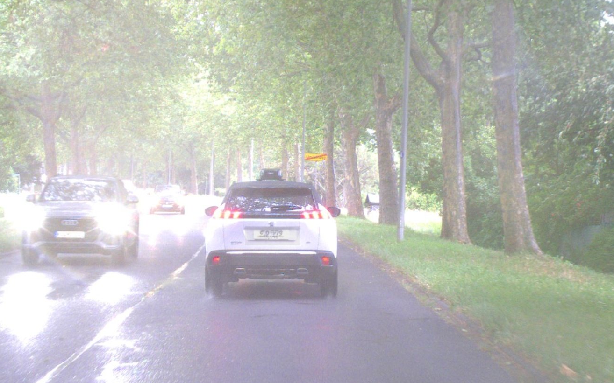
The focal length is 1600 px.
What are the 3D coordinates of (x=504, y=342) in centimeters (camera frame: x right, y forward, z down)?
(180, 1454, 137)

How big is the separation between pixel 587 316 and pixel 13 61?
2170 inches

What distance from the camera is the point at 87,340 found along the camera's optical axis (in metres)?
14.7

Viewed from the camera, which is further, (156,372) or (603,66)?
(603,66)

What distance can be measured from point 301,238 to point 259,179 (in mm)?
1057

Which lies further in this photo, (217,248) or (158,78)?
(158,78)

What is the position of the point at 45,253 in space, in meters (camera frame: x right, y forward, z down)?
(-4.82, 29.60, 1.13)

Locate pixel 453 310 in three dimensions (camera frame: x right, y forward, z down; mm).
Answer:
(1683, 18409, 1369)

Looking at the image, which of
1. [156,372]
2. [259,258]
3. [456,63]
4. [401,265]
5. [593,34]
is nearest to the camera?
[156,372]

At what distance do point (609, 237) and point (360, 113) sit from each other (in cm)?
2766

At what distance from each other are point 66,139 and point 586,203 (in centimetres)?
3139

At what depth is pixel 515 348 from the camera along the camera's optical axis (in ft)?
47.1

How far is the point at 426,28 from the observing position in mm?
41763

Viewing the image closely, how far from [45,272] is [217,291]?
5360mm

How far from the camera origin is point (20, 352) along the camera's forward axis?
13548 mm

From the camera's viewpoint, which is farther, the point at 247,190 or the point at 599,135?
the point at 599,135

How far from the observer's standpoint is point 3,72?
68.9 m

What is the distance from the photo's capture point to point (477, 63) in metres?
42.1

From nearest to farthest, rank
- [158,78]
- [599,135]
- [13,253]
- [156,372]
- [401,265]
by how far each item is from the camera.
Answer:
1. [156,372]
2. [401,265]
3. [13,253]
4. [599,135]
5. [158,78]

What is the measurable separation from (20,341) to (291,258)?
5.99 metres

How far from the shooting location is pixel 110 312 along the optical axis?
17.7 meters

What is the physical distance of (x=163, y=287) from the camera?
22.3 m

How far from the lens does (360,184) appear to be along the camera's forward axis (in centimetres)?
7198
